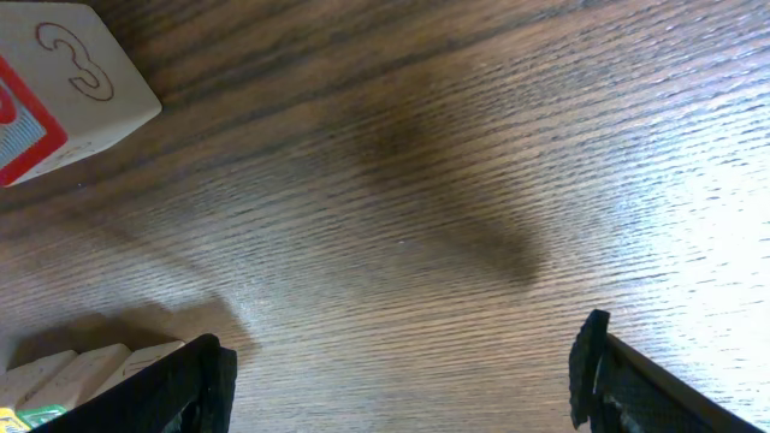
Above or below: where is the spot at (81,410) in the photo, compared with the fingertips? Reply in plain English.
The spot at (81,410) appears below the fingertips in the photo.

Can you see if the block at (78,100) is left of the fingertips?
yes

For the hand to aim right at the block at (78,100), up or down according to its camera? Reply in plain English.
To aim directly at the block at (78,100), the end effector must shift, in its own camera frame, up.

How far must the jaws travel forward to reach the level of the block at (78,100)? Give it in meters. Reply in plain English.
The fingertips would come level with the block at (78,100) after a forward move of 0.020 m.

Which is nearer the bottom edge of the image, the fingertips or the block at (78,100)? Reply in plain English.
The fingertips are nearer the bottom of the image than the block at (78,100).

